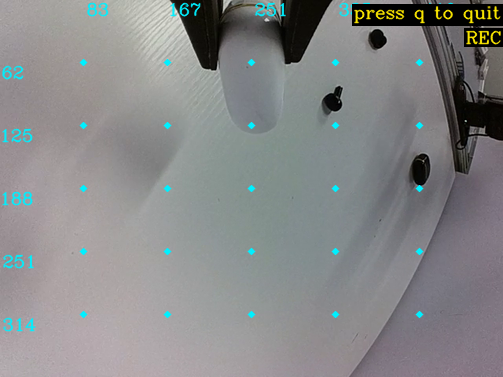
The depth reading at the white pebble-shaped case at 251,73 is 8 centimetres.
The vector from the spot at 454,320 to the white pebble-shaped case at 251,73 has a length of 70 centimetres.
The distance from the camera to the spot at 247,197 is 23 centimetres.
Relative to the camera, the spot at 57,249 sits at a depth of 14 centimetres.
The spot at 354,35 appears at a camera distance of 26 centimetres.
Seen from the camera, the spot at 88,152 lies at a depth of 15 centimetres.
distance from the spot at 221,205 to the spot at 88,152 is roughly 11 centimetres
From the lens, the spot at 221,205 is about 21 centimetres away.
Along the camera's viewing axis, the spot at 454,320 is 47 centimetres out.
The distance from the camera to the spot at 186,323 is 22 centimetres.
